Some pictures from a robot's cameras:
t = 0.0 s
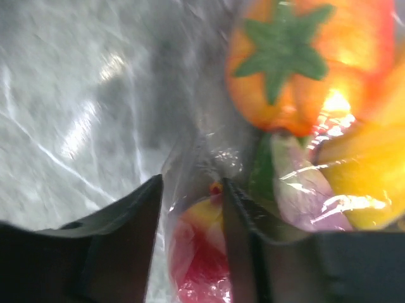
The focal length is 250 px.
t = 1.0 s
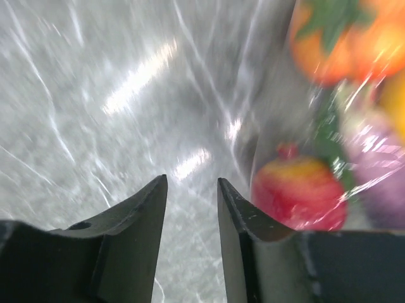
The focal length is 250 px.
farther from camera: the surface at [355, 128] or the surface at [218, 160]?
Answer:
the surface at [218, 160]
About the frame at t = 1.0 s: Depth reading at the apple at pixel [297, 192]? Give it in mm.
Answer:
171 millimetres
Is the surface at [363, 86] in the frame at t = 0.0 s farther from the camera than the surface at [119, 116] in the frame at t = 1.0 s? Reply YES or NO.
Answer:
NO
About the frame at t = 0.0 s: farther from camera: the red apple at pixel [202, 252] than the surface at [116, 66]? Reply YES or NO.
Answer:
NO
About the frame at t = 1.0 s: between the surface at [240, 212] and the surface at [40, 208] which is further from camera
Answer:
the surface at [40, 208]
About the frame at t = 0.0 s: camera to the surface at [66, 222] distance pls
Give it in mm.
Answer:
180 millimetres
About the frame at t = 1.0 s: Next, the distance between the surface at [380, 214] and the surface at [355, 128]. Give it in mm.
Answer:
66 millimetres
